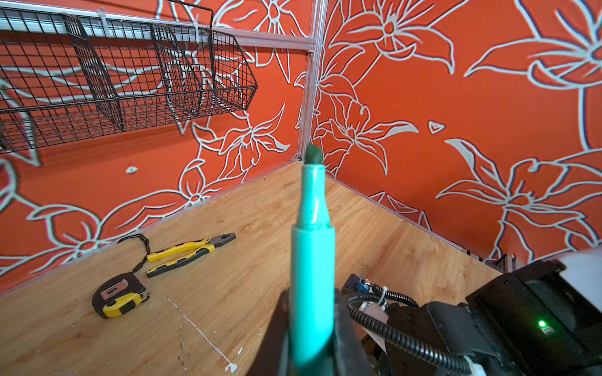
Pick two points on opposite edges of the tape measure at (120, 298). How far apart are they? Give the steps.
True size: about 6.3 cm
Opposite edges: (108, 280), (128, 311)
Size in pixels = sqrt((128 - 108)^2 + (311 - 280)^2) = 37 px
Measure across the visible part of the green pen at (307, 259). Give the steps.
True size: about 1.4 cm
Opposite edges: (291, 259), (334, 259)
Size in pixels = 334 - 291 = 43 px
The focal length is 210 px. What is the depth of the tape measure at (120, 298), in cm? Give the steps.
Depth = focal length * true size / size in pixels = 210 * 6.3 / 37 = 35.8 cm
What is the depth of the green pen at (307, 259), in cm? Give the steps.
Depth = focal length * true size / size in pixels = 210 * 1.4 / 43 = 6.8 cm
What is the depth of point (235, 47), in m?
0.517
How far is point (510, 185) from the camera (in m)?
0.527
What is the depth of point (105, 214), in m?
0.459
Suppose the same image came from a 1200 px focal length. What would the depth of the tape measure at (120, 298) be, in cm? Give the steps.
Depth = focal length * true size / size in pixels = 1200 * 6.3 / 37 = 204.3 cm
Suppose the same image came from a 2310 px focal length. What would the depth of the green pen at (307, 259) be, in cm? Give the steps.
Depth = focal length * true size / size in pixels = 2310 * 1.4 / 43 = 75.2 cm
